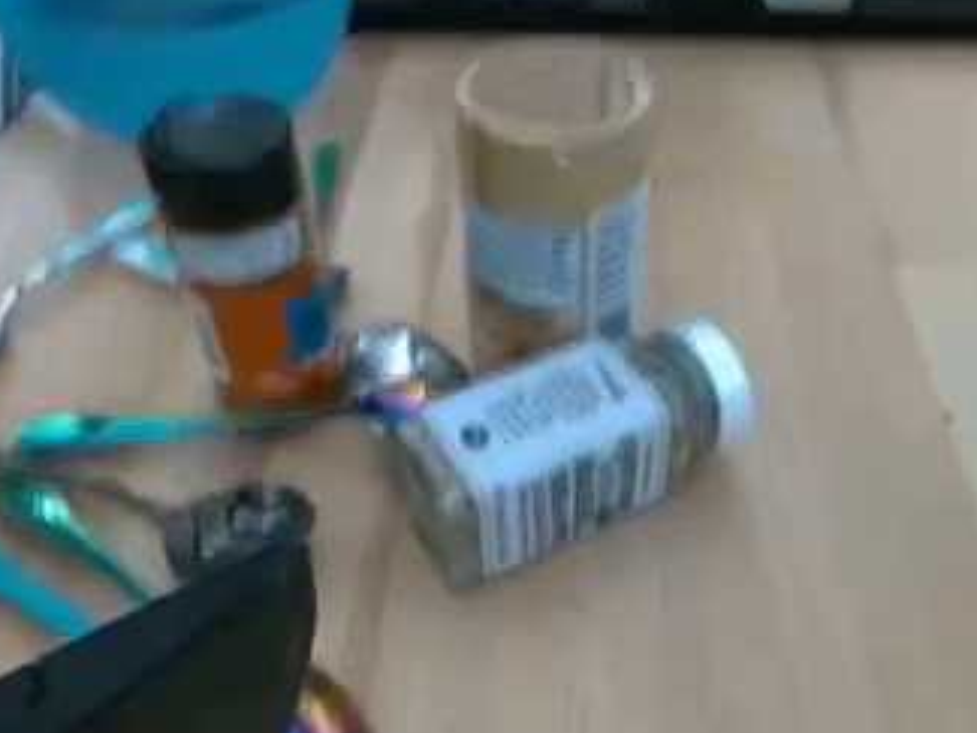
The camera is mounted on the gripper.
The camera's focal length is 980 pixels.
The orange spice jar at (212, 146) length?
10.2 cm
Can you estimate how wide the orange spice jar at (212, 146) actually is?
4.2 cm
